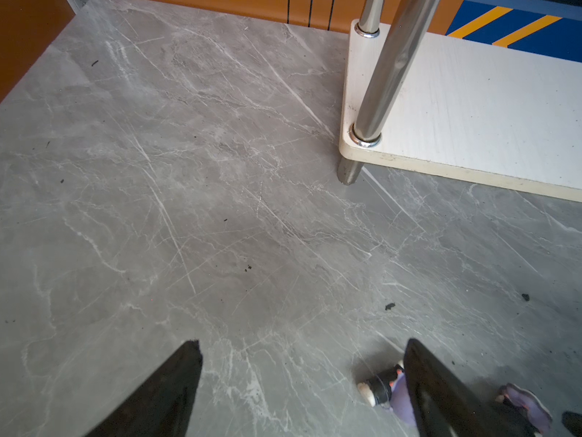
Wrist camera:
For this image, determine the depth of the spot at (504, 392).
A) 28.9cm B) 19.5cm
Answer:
B
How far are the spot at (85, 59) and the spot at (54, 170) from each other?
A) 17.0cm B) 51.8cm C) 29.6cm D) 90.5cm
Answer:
A
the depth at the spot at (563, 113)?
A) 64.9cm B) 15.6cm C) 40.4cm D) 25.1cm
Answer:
D
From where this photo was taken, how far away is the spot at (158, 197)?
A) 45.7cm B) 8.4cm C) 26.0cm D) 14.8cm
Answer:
C
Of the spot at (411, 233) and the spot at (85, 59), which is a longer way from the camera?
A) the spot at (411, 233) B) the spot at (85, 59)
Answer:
B
